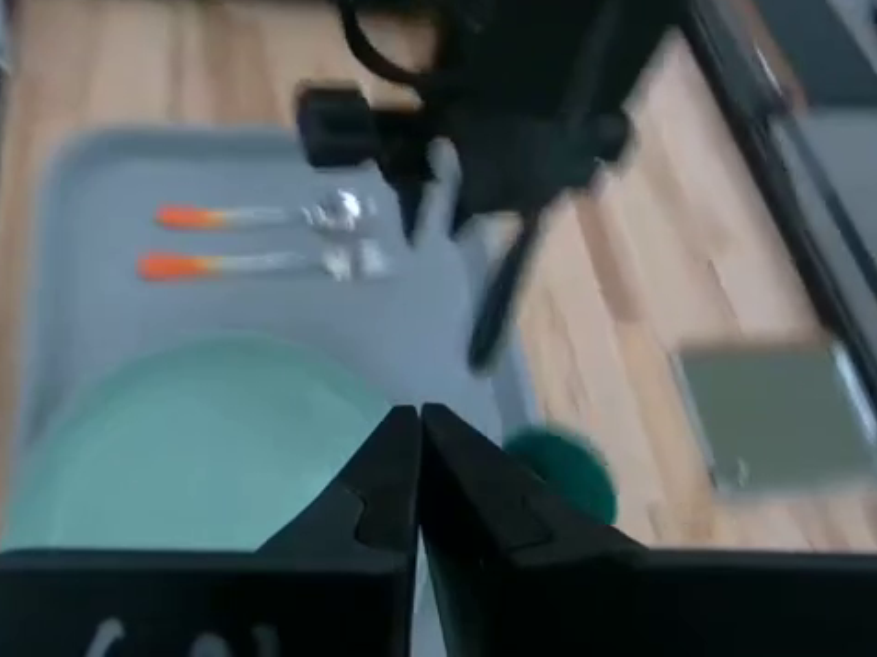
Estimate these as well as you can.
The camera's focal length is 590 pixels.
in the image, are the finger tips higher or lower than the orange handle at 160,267 lower
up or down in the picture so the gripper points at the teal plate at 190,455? down
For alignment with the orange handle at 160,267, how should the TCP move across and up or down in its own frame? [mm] left: 171, down: 64
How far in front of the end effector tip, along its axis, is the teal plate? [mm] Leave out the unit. 247
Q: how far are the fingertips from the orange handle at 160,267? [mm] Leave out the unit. 402
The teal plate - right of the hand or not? no
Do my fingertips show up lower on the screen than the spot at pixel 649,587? no
